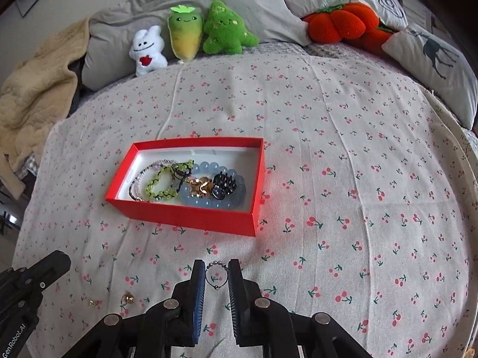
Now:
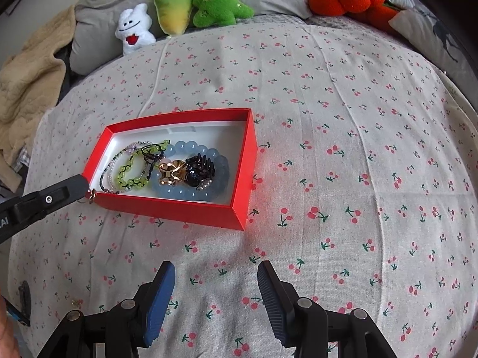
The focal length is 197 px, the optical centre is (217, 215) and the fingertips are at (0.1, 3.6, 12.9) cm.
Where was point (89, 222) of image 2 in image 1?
[111, 229]
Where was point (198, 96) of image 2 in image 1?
[212, 122]
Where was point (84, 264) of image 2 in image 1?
[106, 266]
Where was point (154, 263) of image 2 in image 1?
[179, 264]
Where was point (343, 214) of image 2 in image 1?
[335, 222]
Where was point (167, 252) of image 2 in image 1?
[191, 254]
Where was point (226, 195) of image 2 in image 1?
[244, 206]
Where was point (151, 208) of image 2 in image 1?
[182, 216]
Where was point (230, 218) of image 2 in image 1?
[249, 224]
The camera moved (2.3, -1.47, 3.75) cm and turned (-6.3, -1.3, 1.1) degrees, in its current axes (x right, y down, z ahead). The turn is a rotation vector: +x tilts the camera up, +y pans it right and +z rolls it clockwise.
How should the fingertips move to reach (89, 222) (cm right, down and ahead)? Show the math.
In image 1: (111, 229)
Lens distortion: too large to triangulate
Estimated depth ≈ 22.1 cm
Right of the camera ≈ -17.0 cm
Down from the camera ≈ 1.0 cm
Offset = (right, down, depth) - fingertips = (-17.0, 1.0, 22.1) - (0.1, 3.6, 12.9) = (-17.1, -2.6, 9.2) cm
Between the fingers? no
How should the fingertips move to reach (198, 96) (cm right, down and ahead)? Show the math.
In image 1: (212, 122)
Lens distortion: too large to triangulate
Estimated depth ≈ 23.8 cm
Right of the camera ≈ -2.7 cm
Down from the camera ≈ -16.7 cm
Offset = (right, down, depth) - fingertips = (-2.7, -16.7, 23.8) - (0.1, 3.6, 12.9) = (-2.8, -20.3, 10.9) cm
Between the fingers? no
